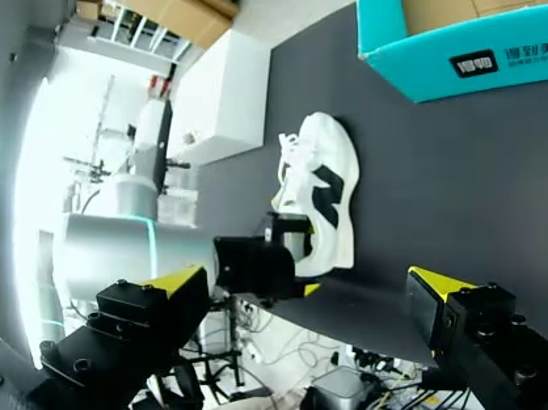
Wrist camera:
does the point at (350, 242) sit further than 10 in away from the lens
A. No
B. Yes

B

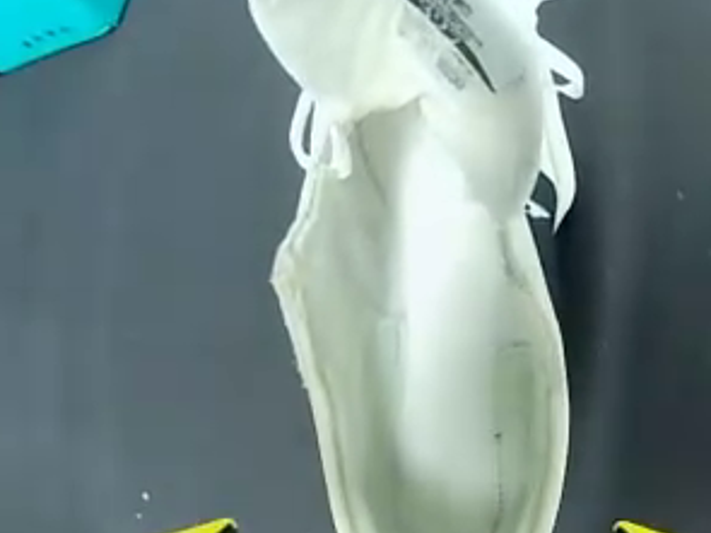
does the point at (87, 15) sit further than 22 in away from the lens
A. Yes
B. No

B

